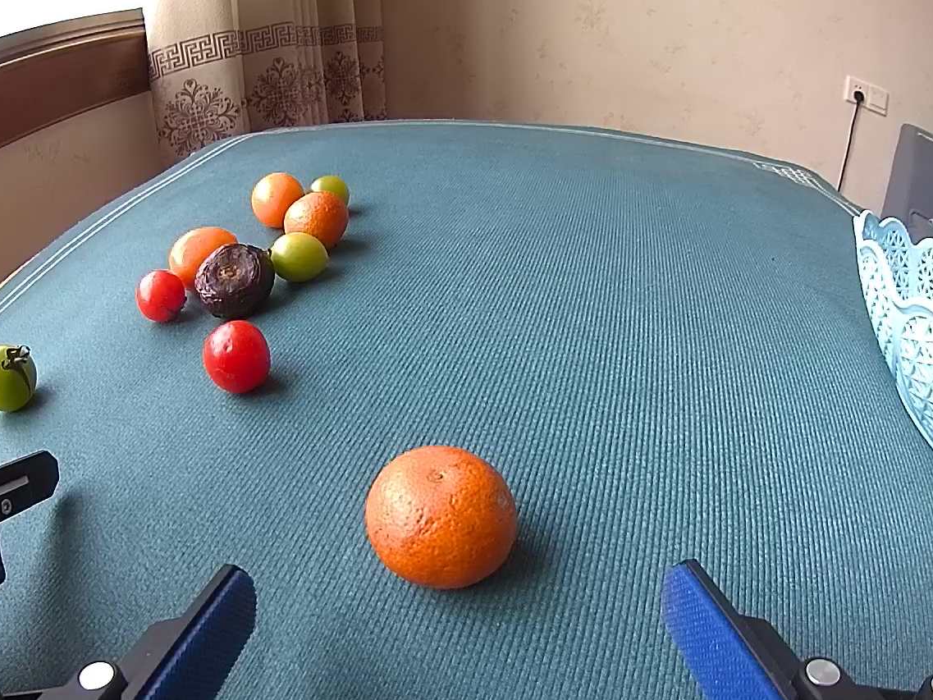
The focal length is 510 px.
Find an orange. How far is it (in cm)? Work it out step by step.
Pixel: (442, 512)
Edge pixels: (364, 517), (516, 517)
Span in the image = 516 − 364 = 152 px
Physical span ≈ 3.9 cm
Distance = focal length × physical span ÷ span in the image = 510 × 3.9 ÷ 152 = 13.1 cm
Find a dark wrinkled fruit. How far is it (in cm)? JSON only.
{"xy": [232, 282], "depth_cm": 22.7}
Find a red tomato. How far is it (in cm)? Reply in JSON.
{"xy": [237, 360], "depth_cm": 18.4}
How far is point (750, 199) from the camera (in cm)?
36.7
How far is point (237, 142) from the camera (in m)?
0.52
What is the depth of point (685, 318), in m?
0.23
